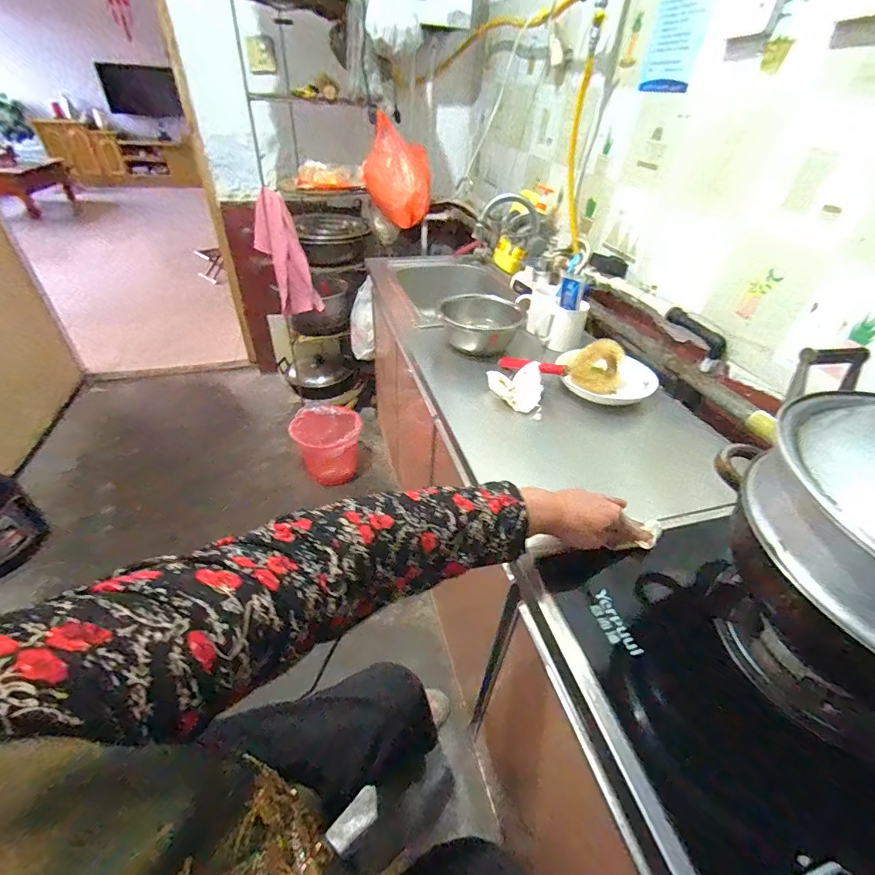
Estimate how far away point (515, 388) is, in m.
0.731
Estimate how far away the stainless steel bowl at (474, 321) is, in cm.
91.4
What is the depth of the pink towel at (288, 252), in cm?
149.7
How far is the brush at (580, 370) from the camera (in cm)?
78.3
